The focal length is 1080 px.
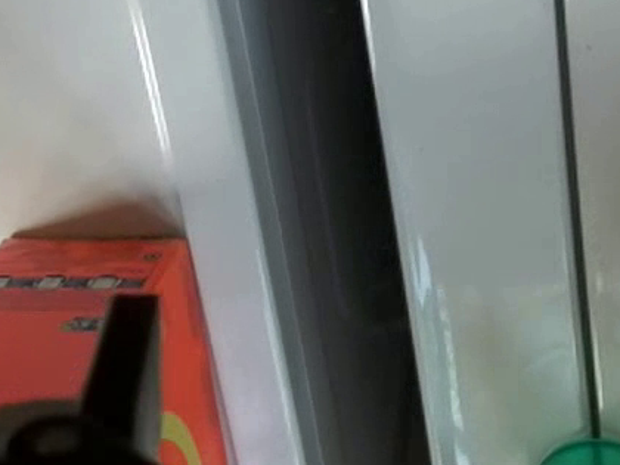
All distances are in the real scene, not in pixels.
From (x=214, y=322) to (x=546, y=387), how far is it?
173 millimetres

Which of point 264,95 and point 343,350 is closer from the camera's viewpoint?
point 264,95

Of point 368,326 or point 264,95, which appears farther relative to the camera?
point 368,326

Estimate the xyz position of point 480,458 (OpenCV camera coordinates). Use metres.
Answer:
(0.089, 0.120, 0.583)

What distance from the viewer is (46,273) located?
51.7 centimetres

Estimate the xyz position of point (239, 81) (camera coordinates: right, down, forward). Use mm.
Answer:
(-34, -72, 518)

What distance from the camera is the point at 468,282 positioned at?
21.29 inches

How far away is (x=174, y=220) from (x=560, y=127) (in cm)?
19.2

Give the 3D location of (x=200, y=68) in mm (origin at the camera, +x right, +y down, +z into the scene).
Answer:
(-52, -77, 507)

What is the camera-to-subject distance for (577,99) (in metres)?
0.499

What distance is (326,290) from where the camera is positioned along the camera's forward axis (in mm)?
626

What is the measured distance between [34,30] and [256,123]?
0.116 meters

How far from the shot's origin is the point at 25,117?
1.743 feet

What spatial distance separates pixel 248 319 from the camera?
56.1 centimetres

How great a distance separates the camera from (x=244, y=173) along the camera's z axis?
52.7cm

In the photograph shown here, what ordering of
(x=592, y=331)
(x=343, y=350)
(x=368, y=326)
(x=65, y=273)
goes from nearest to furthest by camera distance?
1. (x=65, y=273)
2. (x=592, y=331)
3. (x=343, y=350)
4. (x=368, y=326)

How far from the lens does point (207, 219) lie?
54.1 centimetres

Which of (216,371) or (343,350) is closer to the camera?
(216,371)

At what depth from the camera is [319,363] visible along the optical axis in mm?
619

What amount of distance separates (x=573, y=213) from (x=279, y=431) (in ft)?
0.638

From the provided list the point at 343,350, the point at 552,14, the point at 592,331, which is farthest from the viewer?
the point at 343,350

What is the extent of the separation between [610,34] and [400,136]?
0.103 metres

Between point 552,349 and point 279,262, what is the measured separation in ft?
0.473
